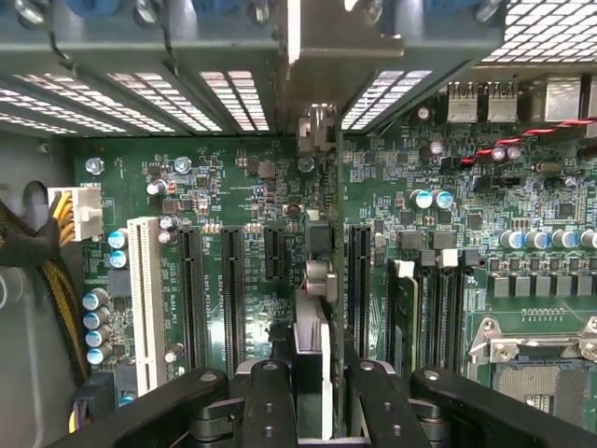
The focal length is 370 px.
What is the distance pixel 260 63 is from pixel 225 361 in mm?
151

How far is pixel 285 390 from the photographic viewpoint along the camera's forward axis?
9.4cm

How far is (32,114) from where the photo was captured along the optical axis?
0.388ft

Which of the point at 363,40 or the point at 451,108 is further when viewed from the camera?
the point at 451,108

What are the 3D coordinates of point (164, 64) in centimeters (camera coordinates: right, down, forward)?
(-2.8, -3.4, 7.6)

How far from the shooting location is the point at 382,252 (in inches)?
7.11

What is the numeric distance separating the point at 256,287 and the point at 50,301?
0.308ft

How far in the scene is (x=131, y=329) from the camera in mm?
183

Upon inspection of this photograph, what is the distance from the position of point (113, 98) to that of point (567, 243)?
0.201 m

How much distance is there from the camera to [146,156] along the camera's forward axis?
0.174 m

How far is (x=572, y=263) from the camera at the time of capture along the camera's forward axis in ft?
0.599

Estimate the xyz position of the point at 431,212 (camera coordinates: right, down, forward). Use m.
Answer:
(0.066, -0.008, 0.180)

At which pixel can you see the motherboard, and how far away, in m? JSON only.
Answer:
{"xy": [420, 243], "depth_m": 0.176}

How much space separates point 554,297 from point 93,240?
23.1cm

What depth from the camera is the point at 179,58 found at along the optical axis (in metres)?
0.072

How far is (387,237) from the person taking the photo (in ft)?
0.592

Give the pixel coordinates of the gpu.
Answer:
(313, 308)

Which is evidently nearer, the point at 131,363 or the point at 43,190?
the point at 43,190
